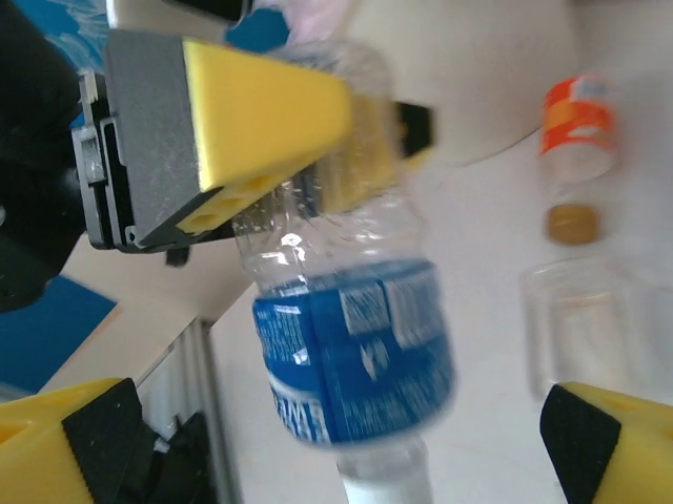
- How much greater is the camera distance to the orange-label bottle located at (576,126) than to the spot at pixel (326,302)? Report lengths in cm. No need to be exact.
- The offset in depth of the orange-label bottle located at (576,126) relative to the spot at pixel (326,302) is 23 cm.
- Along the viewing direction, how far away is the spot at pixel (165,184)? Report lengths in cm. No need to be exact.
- The spot at pixel (165,184) is at a depth of 10 cm.
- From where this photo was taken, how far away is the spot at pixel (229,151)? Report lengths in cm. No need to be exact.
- The spot at pixel (229,151) is at a depth of 10 cm.
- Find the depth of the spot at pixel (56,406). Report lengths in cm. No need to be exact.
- The estimated depth of the spot at pixel (56,406) from the camera is 7 cm.
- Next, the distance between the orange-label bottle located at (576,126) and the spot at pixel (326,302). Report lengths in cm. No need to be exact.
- The 3D distance between the orange-label bottle located at (576,126) and the spot at pixel (326,302) comes to 34 cm.
